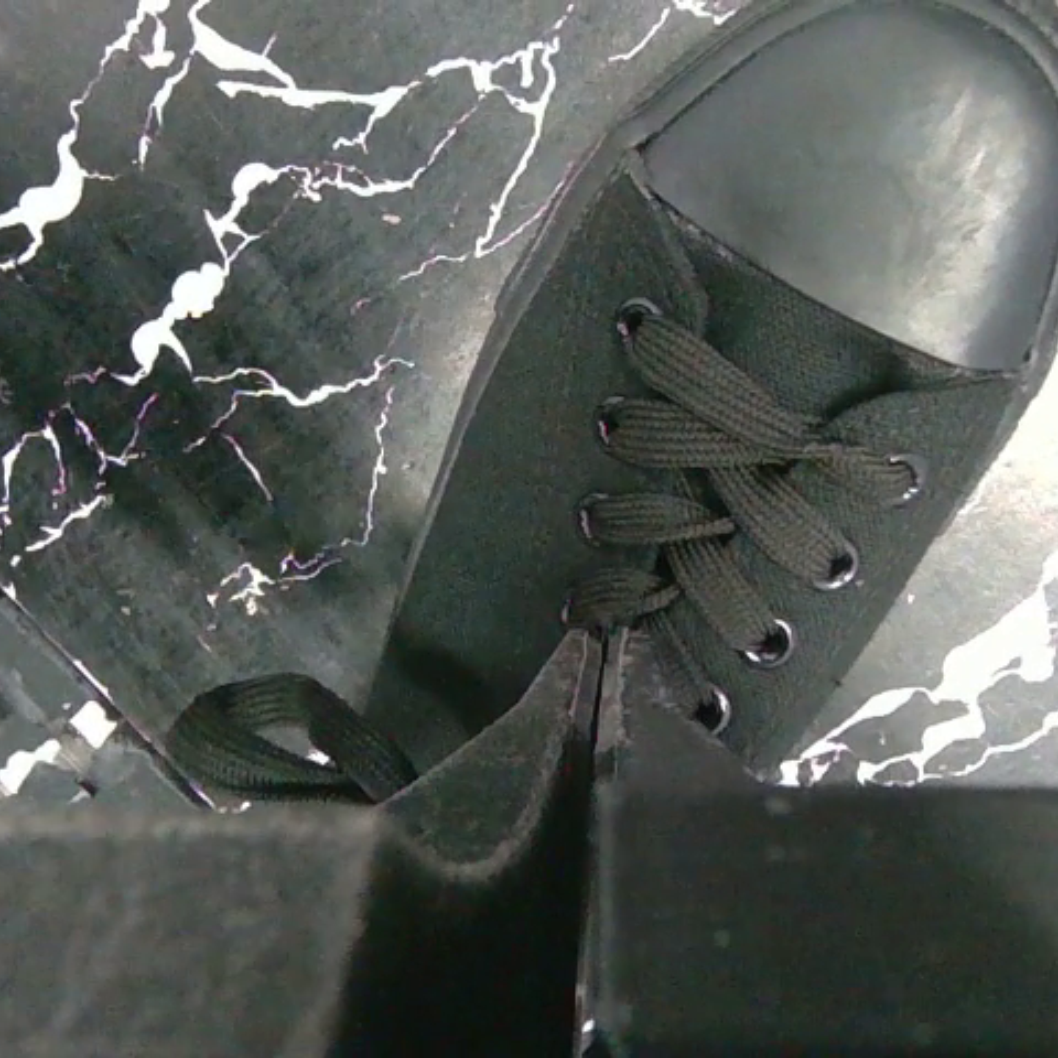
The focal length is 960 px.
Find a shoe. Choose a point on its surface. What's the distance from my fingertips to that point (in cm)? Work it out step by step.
Where the fingertips would meet: pixel (603, 652), depth ~ 14.9 cm
Shoe: pixel (785, 298), depth ~ 14.6 cm
Forward = object depth - fingertip depth = 14.6 - 14.9 = -0.3 cm
Right of the fingertips ~ 2.8 cm
Down from the fingertips ~ -5.4 cm
Total distance = sqrt(forward**2 + right**2 + down**2) = sqrt((-0.3)**2 + 2.8**2 + (-5.4)**2) = 6.1 cm
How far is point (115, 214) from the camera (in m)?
0.194
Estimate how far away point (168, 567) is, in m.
0.219
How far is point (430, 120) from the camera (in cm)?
18.1
